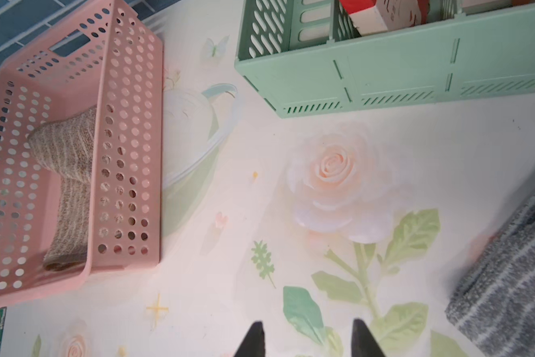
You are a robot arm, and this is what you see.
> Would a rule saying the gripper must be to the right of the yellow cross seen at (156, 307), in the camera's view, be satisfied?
yes
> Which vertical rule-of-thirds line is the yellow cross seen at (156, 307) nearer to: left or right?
left
